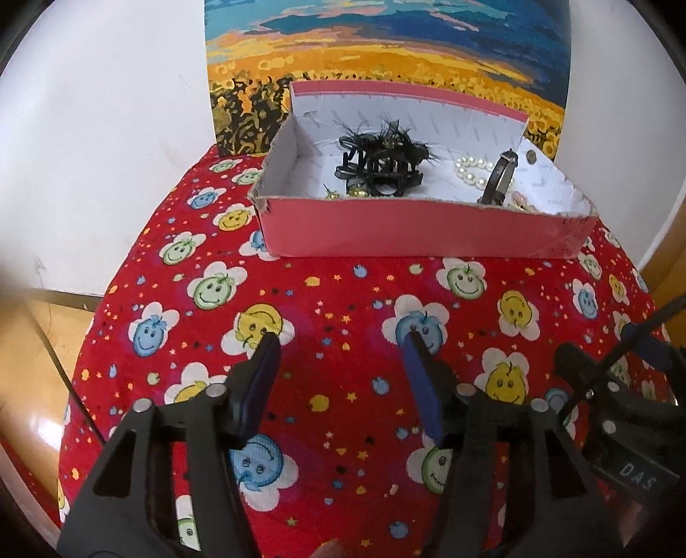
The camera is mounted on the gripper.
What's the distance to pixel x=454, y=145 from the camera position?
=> 26.4 cm.
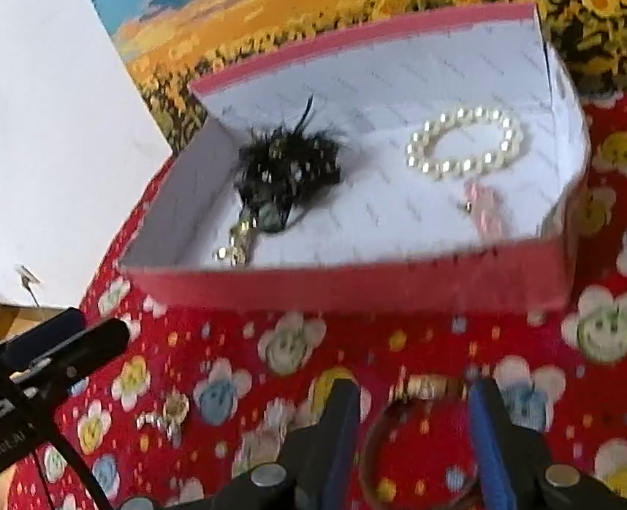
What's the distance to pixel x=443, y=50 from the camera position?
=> 25.8 cm.
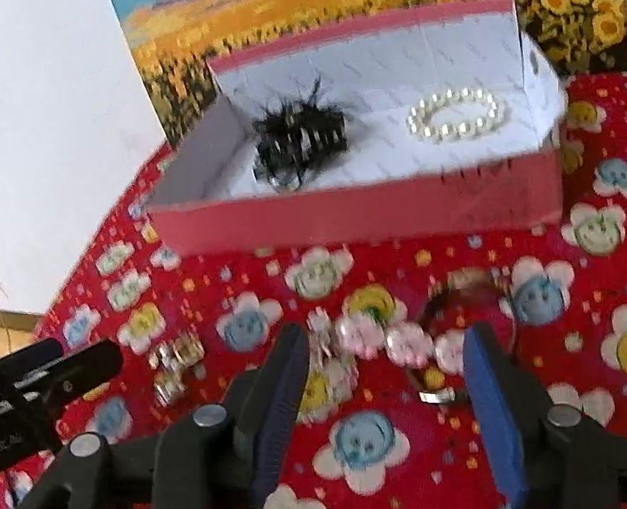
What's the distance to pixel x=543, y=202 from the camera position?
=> 20.7 cm.
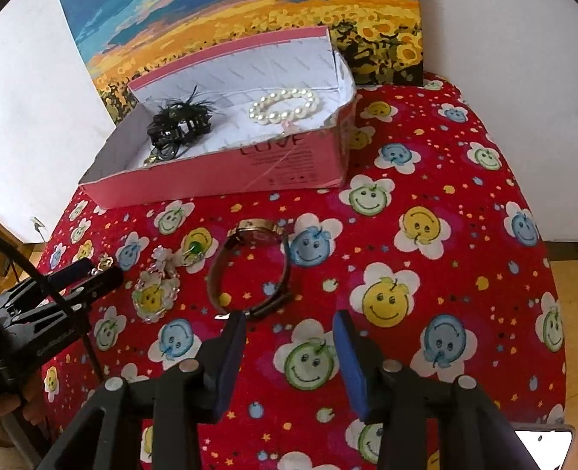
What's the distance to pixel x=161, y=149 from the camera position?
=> 26.2 cm.
